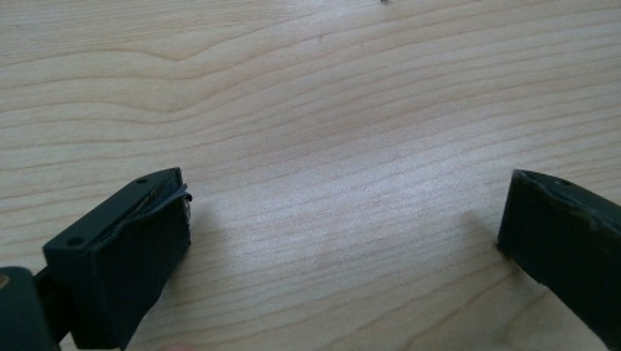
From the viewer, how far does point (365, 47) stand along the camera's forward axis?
0.541 ft

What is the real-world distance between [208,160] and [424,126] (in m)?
0.10

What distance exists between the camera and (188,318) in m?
0.11

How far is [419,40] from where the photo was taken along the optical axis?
167mm

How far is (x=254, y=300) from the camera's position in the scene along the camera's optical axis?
0.11 meters

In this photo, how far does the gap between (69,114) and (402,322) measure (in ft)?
0.56

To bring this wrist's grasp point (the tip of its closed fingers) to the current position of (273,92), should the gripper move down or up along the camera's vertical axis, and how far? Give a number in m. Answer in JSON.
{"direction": "up", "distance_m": 0.046}

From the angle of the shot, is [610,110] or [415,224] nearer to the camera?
[415,224]

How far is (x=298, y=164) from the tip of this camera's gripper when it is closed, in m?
0.03

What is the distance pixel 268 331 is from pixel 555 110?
0.524 ft

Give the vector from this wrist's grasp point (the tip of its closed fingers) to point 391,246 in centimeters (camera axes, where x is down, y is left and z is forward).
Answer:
(2.1, -2.1, 0.9)

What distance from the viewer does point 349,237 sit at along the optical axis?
0.12 metres

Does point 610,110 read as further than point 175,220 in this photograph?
Yes

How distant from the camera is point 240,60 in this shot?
0.16m

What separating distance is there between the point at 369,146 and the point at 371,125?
0.46 inches

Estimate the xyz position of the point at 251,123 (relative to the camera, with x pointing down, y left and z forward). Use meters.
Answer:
(-0.024, 0.026, 0.145)

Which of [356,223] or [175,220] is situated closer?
[175,220]

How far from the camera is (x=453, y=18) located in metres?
0.17

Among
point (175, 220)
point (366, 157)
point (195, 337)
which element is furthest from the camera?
point (366, 157)

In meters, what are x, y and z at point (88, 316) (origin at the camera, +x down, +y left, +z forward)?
(0.027, 0.043, 0.061)

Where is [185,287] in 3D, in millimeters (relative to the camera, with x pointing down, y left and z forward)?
(41, 45, 116)

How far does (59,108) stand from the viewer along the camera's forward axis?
0.492 feet

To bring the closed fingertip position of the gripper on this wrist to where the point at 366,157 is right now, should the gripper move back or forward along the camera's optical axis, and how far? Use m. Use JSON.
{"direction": "forward", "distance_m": 0.025}

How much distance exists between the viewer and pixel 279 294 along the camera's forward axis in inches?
4.50

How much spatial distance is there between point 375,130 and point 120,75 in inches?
5.09

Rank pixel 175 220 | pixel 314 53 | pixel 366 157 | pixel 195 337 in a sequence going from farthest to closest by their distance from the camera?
pixel 314 53
pixel 366 157
pixel 195 337
pixel 175 220

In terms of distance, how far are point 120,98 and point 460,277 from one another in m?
0.17
